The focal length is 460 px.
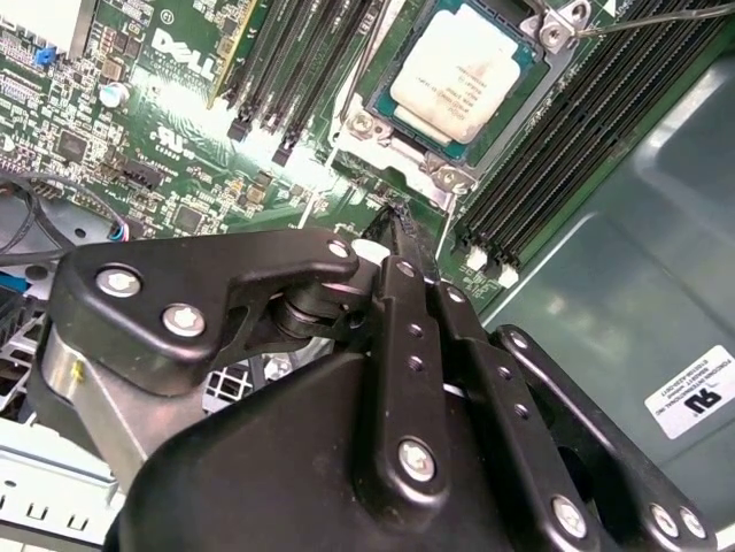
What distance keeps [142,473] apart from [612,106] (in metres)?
0.221

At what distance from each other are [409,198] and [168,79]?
0.391 feet

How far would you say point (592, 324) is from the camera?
0.190m

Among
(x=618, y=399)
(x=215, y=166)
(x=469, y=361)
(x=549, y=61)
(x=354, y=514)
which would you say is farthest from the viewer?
(x=215, y=166)

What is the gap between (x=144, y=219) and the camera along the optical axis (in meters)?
0.227

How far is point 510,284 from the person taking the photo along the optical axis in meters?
0.229

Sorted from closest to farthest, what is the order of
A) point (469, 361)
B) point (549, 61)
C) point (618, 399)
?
point (469, 361) < point (618, 399) < point (549, 61)

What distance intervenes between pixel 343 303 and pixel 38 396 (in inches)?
2.57

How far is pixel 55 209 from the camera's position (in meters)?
0.235

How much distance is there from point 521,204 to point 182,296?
18.5 cm

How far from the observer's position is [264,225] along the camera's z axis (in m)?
0.230

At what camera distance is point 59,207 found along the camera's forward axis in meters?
0.235

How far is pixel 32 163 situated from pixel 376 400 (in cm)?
22.1

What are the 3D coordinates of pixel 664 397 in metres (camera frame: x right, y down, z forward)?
(0.099, 0.041, 0.149)

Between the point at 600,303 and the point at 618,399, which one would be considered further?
the point at 600,303

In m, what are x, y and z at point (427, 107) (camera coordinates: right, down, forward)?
(0.026, -0.070, 0.192)

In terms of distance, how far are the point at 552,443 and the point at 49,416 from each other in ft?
0.302

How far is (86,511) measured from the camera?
21.9cm

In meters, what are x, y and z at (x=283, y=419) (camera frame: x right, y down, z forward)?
(-0.013, 0.023, 0.070)

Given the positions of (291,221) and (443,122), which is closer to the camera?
(443,122)

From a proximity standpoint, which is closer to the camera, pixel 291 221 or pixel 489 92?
pixel 489 92

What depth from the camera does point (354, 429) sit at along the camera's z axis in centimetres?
7.5

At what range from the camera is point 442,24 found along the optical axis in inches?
6.92
